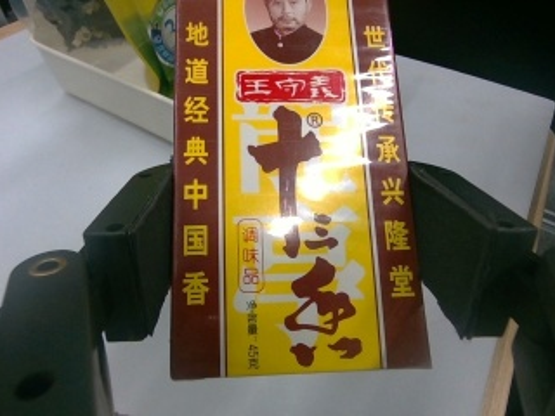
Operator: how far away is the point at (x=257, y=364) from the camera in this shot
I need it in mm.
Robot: 76 mm
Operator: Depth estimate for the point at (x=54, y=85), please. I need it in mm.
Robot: 332 mm
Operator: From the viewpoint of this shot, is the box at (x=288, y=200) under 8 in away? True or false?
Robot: true
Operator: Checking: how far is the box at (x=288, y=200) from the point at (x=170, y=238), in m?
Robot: 0.027 m
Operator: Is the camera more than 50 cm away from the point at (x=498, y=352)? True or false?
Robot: false
